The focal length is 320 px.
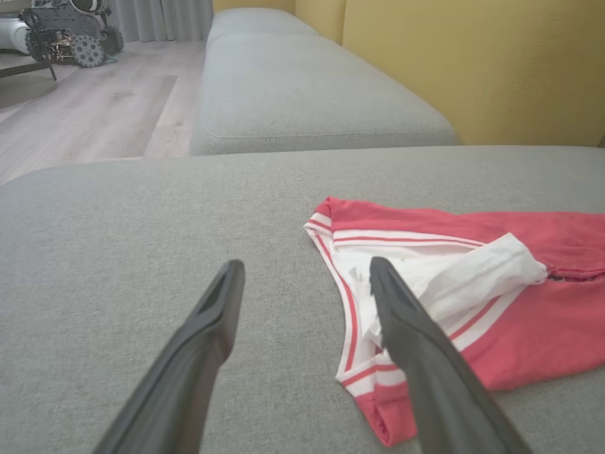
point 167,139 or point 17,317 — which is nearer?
point 17,317

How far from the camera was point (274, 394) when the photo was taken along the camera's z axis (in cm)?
18.8

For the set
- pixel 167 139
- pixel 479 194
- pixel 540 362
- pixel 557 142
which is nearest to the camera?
pixel 540 362

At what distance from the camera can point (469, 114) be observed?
0.706 metres

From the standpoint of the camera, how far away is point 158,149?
126.7 centimetres

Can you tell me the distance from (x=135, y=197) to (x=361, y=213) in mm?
242

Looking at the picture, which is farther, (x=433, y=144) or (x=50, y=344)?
(x=433, y=144)

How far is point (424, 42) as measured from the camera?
0.848 m

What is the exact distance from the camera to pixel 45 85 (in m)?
1.888

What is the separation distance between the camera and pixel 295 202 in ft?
1.108

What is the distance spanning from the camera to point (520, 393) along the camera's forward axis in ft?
0.639

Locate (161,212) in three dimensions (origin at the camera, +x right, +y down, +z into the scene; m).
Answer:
(-0.142, -0.015, 0.322)

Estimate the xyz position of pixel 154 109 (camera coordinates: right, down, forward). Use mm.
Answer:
(-739, -584, 1609)

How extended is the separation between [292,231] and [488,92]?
1.961 ft

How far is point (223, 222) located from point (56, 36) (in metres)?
2.860

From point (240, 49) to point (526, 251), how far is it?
112.1cm

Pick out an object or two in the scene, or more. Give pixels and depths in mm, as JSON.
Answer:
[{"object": "wheeled machine", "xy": [71, 31], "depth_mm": 2235}]

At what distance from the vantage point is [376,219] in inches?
10.90
